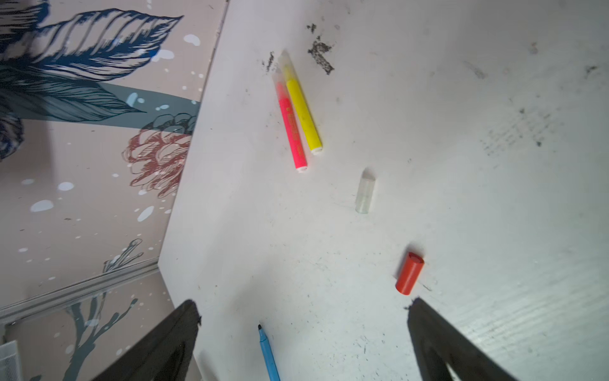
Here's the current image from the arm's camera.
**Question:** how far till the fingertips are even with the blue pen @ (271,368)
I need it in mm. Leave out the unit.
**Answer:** 149

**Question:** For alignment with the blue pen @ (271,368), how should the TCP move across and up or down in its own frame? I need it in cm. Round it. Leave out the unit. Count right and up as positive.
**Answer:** (-6, -36)

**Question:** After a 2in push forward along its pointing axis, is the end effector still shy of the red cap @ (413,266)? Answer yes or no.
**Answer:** Yes

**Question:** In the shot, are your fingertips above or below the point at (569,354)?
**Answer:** Above

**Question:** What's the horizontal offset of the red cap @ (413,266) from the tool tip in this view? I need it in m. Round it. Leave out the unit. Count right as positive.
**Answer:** +0.11

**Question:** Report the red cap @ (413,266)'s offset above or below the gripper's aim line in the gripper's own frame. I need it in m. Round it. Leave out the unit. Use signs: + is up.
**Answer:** -0.07

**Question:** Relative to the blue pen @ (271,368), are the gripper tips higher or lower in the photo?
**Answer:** Higher

